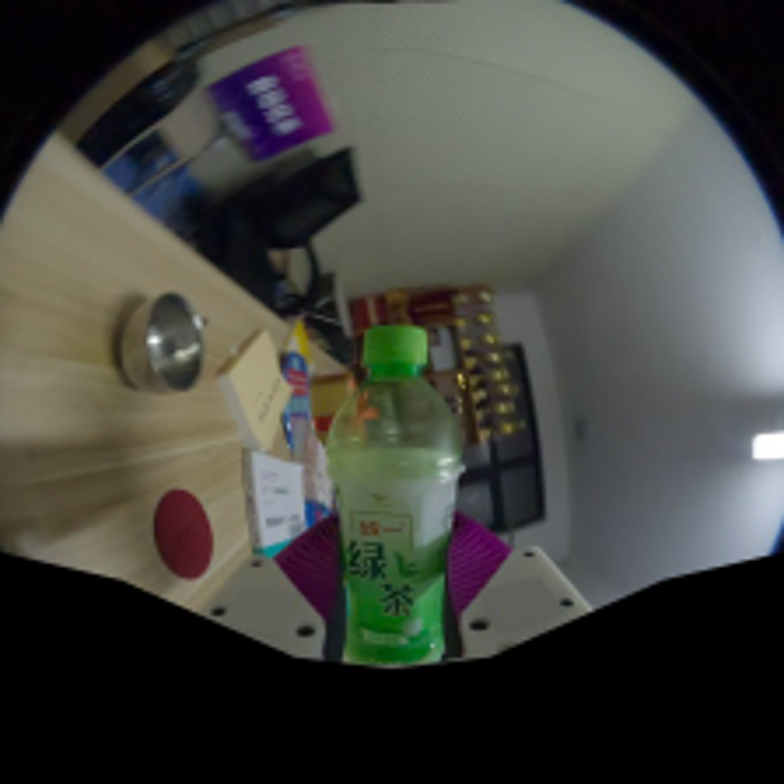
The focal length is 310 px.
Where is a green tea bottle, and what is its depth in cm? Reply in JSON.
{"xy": [393, 491], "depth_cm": 9.7}
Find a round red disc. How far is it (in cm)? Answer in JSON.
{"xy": [183, 533], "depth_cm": 21.4}
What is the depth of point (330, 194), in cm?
120.9
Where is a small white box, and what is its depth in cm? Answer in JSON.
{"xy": [278, 484], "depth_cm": 44.8}
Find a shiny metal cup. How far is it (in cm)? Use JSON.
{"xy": [162, 337], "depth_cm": 20.1}
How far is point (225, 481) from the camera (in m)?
0.323
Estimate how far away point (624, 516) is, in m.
2.150
